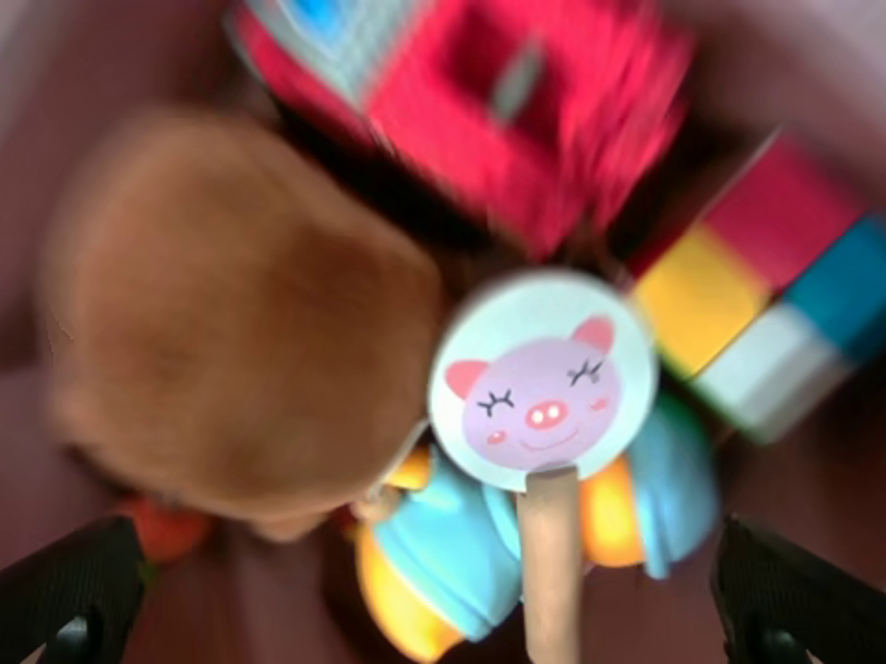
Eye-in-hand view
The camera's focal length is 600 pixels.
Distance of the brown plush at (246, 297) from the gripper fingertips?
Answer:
0.053 metres from the fingertips.
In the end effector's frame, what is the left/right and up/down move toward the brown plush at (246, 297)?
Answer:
Move 0.032 metres left and 0.030 metres up.
